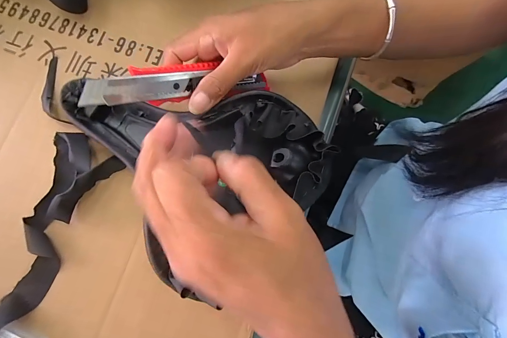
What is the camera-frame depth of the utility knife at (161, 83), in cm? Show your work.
Opposite edges: (77, 101), (263, 74)
Real size across the line of sight ≈ 15.4 cm
Size in the image = √((263 - 77)² + (101 - 74)²) = 188 px
Focal length ≈ 270 px
Depth = focal length × real size / size in the image = 270 × 15.4 / 188 = 22.1 cm
